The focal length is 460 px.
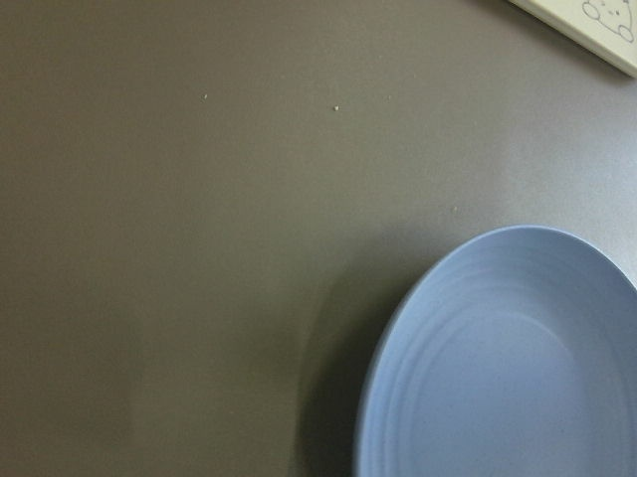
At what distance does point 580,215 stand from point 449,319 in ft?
0.46

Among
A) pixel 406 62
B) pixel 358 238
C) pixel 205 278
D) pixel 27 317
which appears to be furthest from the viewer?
pixel 406 62

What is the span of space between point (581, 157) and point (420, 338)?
189 millimetres

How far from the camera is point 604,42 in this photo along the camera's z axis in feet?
1.10

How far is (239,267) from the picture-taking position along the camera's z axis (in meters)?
0.20

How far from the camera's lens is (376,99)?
0.25 meters

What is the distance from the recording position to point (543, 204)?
0.959 ft

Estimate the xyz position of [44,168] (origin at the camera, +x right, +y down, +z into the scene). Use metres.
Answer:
(-0.105, -0.028, 0.176)

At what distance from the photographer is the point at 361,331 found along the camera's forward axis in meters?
0.22

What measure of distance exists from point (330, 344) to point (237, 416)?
0.172 ft

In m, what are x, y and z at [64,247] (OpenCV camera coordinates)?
(-0.096, 0.003, 0.175)

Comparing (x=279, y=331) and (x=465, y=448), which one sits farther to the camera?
(x=465, y=448)

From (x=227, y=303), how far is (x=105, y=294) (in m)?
0.05

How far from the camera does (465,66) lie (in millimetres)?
280

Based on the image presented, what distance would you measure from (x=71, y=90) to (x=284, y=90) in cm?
9.3

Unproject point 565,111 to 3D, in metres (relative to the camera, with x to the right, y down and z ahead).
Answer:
(0.168, -0.088, 0.314)

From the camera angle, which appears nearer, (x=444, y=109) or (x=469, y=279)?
(x=469, y=279)

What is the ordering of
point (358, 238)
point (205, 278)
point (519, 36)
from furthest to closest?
point (519, 36), point (358, 238), point (205, 278)

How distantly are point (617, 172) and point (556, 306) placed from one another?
0.13m

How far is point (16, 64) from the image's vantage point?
17.7cm

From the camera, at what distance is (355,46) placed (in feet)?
0.81

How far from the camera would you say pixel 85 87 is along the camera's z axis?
0.19m

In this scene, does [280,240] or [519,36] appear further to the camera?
[519,36]
